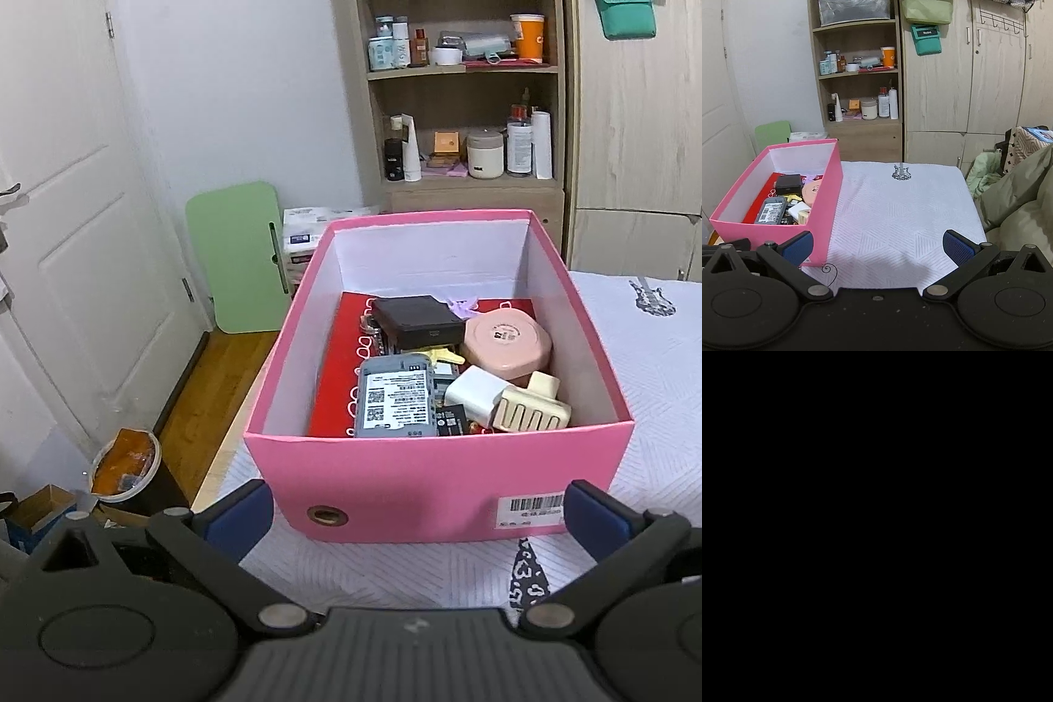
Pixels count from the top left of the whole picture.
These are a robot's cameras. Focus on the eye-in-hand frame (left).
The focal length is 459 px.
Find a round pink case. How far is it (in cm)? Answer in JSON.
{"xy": [506, 339], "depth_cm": 39.0}
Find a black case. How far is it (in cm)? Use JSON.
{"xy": [420, 319], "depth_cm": 38.5}
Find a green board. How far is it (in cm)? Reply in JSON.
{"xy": [236, 257], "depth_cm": 155.5}
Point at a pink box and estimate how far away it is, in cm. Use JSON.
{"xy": [435, 483], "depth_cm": 23.9}
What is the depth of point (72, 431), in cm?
99.3
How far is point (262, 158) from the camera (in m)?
1.371
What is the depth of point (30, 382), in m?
0.848
